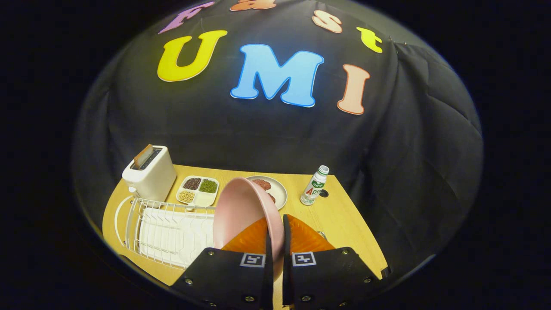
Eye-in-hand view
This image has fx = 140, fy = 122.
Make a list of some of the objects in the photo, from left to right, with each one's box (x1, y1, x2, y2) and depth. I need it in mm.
white divided plate: [176, 175, 220, 210]; 425 mm
blue letter: [230, 44, 324, 107]; 404 mm
white divided plate: [246, 175, 288, 210]; 561 mm
white bottle: [300, 165, 329, 205]; 465 mm
orange letter: [337, 64, 370, 115]; 559 mm

